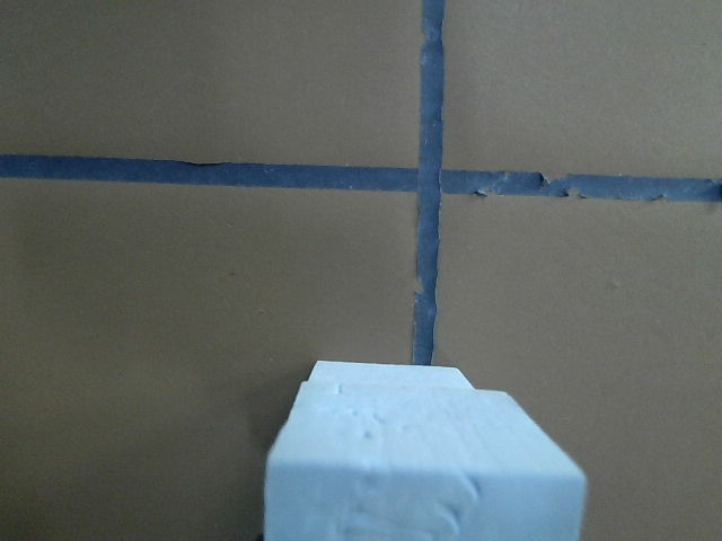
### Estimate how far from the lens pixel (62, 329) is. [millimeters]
The depth is 218 mm.

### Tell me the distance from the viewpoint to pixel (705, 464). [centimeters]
Roughly 22.1 cm from the viewpoint.

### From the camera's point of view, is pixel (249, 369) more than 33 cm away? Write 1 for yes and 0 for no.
0

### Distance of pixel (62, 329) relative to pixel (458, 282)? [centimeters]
Approximately 16.6 cm.

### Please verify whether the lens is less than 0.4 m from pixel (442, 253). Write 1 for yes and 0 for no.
1

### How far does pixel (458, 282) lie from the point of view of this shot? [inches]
Close to 8.6 in.

